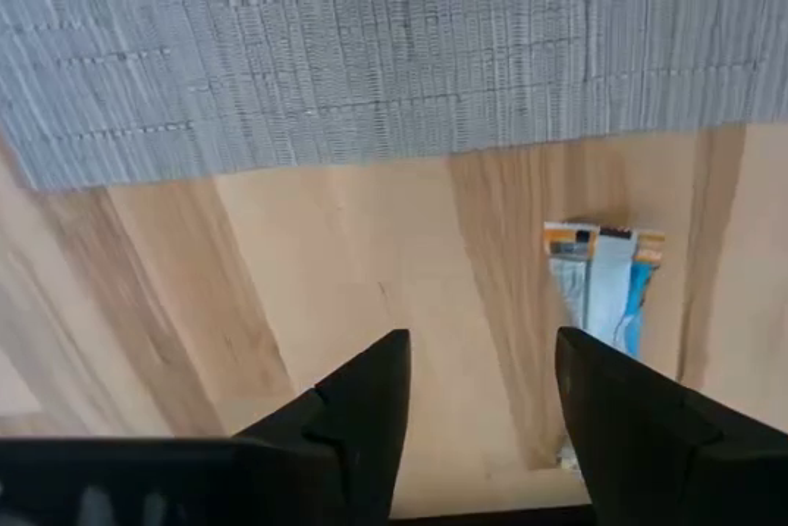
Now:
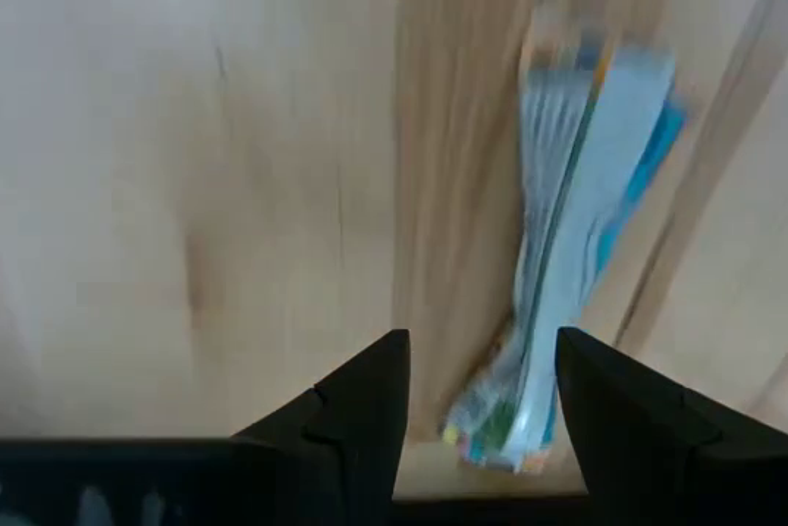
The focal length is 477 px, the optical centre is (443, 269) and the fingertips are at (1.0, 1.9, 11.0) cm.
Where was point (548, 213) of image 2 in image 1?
[580, 318]
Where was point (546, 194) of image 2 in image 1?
[576, 309]
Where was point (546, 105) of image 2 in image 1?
[567, 268]
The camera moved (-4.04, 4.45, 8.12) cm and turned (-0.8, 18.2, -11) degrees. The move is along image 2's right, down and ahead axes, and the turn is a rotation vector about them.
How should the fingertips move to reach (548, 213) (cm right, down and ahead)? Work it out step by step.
Same point in image 1: (580, 318)
Lens distortion: small
Corrected for the turn = (580, 318) rotated by (0.8, -18.2, 11) degrees = (415, 320)
Parallax in x = 415 − 548 = -133 px
Pixels from centre = 415 − 443 = -28 px
Depth = (focal length × move right − pixels from centre × move ahead) ÷ parallax = (477 × (-4.04) − (-28) × 8.12) ÷ (-133) = (-1927.08 − (-227.36)) ÷ (-133) = -1699.72 ÷ (-133) = 12.8 cm
Right of the camera = (x − centre x) × depth ÷ focal length = (548 − 443) × 12.8 ÷ 477 = 2.8 cm
Down from the camera = (y − centre y) × depth ÷ focal length = (213 − 269) × 12.8 ÷ 477 = -1.5 cm
Offset = (right, down, depth) − fingertips = (2.8, -1.5, 12.8) − (1.0, 1.9, 11.0) = (1.8, -3.4, 1.8) cm
Would the fingertips close on that exact spot? no
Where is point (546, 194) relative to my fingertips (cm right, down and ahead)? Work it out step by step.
Same point in image 1: (576, 309)
Lens distortion: small
Corrected for the turn = (576, 309) rotated by (0.8, -18.2, 11) degrees = (413, 311)
Parallax in x = 413 − 546 = -133 px
Pixels from centre = 413 − 443 = -30 px
Depth = (focal length × move right − pixels from centre × move ahead) ÷ parallax = (477 × (-4.04) − (-30) × 8.12) ÷ (-133) = (-1927.08 − (-243.6)) ÷ (-133) = -1683.48 ÷ (-133) = 12.7 cm
Right of the camera = (x − centre x) × depth ÷ focal length = (546 − 443) × 12.7 ÷ 477 = 2.7 cm
Down from the camera = (y − centre y) × depth ÷ focal length = (194 − 269) × 12.7 ÷ 477 = -2.0 cm
Offset = (right, down, depth) − fingertips = (2.7, -2.0, 12.7) − (1.0, 1.9, 11.0) = (1.7, -3.9, 1.7) cm
Would the fingertips close on that exact spot? no
